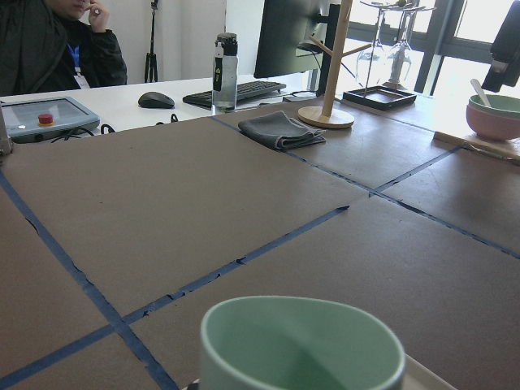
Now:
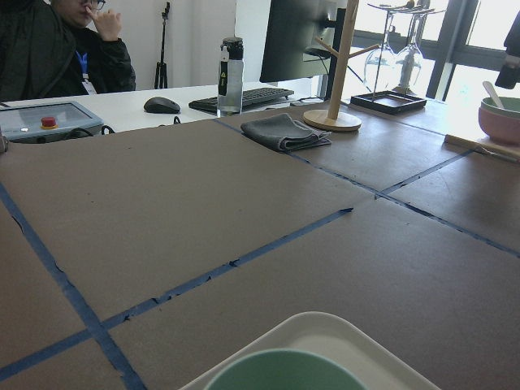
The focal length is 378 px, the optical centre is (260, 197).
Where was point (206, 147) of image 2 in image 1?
[206, 145]
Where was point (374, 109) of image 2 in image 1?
[366, 105]
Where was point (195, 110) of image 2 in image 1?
[189, 105]
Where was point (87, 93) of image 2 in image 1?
[79, 86]
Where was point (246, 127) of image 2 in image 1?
[243, 125]
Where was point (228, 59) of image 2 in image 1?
[223, 55]
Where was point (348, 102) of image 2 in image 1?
[340, 98]
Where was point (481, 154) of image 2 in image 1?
[468, 151]
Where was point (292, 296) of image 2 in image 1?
[296, 290]
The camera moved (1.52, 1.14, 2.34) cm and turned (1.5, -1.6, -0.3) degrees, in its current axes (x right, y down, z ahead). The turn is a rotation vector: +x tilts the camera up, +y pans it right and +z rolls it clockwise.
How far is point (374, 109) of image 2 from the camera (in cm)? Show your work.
In image 1: (366, 105)
Lens distortion: small
With the camera's turn undone = (366, 105) rotated by (-1.5, 1.6, 0.3) degrees = (377, 115)
Parallax in y = 115 - 109 = 6 px, too small to triangulate
Estimated depth ≈ 99.5 cm
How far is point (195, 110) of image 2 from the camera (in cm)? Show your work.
In image 1: (189, 105)
Lens distortion: small
With the camera's turn undone = (189, 105) rotated by (-1.5, 1.6, 0.3) degrees = (201, 115)
Parallax in x = 201 - 195 = 6 px, too small to triangulate
Estimated depth ≈ 119.9 cm
